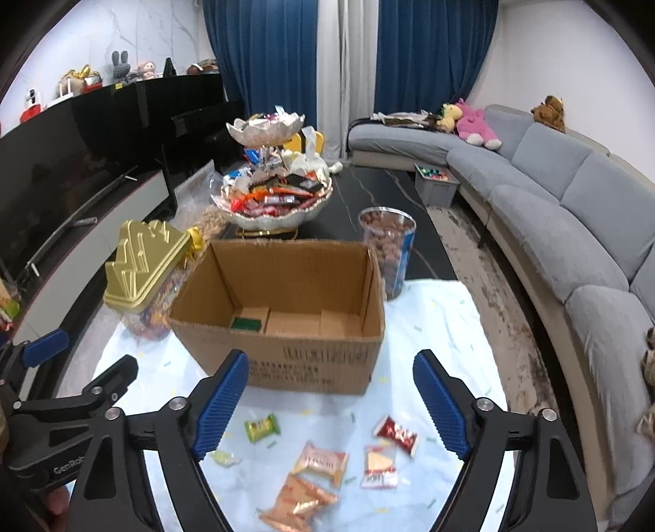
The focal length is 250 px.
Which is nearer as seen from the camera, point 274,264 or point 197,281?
point 197,281

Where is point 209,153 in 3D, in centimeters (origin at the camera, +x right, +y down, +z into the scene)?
(-99.0, -104.4, 169.1)

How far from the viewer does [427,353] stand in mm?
106

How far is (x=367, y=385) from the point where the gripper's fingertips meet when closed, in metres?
0.20

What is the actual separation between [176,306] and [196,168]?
207.1 cm

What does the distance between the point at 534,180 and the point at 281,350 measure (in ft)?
6.13

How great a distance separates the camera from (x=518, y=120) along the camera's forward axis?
1.34 meters

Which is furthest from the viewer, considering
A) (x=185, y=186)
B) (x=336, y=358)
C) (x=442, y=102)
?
(x=442, y=102)

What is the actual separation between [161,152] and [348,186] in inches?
55.28

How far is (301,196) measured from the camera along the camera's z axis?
1.693 ft

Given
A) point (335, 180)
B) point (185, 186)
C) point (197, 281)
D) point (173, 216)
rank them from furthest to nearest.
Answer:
point (173, 216) > point (335, 180) > point (185, 186) > point (197, 281)

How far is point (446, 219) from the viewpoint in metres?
1.48

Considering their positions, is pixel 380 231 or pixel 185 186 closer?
pixel 380 231

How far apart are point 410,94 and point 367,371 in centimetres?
267.1

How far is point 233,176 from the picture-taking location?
0.73 meters

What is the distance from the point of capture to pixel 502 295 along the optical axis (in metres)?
0.99

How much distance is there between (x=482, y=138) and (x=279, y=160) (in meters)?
1.79

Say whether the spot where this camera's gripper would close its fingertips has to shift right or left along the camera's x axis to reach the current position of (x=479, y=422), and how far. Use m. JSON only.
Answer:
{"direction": "right", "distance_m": 0.049}

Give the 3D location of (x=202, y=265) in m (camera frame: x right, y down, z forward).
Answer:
(-0.175, -0.023, 0.313)

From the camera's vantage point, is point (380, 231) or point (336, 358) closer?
point (336, 358)

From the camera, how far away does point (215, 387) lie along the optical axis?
0.268 ft

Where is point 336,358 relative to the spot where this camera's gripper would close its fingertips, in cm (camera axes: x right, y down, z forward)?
(0.4, 4.0, 11.4)

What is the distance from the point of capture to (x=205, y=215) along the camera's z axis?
0.65 meters

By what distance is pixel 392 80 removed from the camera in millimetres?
1827

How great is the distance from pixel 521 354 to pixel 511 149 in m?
1.66

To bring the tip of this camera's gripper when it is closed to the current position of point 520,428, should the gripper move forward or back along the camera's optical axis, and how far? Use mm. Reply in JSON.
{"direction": "back", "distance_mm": 73}

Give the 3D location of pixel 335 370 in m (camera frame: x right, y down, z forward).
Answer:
(0.004, 0.095, 0.263)
